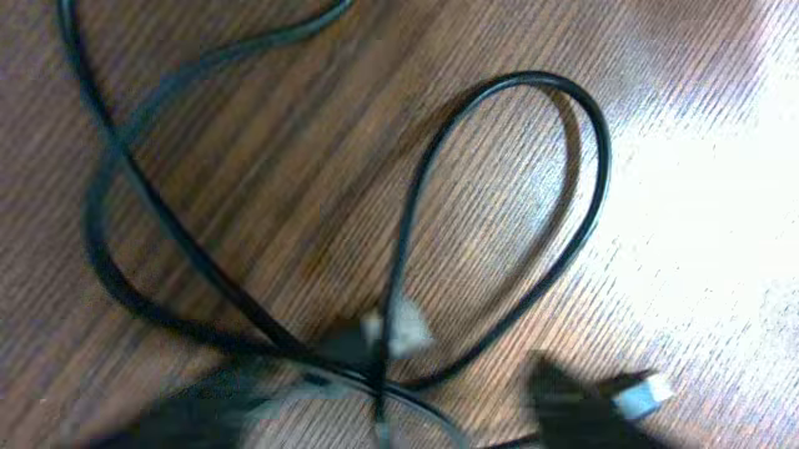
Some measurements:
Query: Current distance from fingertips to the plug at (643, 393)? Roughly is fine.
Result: 0.08 m.
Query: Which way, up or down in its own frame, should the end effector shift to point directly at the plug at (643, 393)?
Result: Down.
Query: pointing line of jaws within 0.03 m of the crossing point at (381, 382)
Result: Yes
